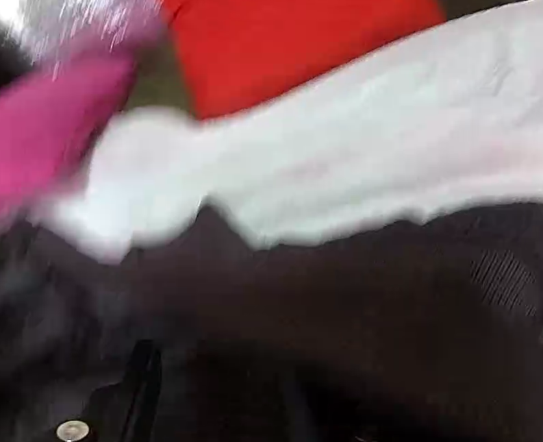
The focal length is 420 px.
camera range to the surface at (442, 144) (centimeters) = 30.5
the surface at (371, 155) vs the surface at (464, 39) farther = surface at (464, 39)
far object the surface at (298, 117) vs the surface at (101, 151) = surface at (101, 151)
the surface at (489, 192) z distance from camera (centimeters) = 24.9
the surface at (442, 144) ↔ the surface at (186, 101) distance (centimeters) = 47.7
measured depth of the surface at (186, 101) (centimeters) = 67.1
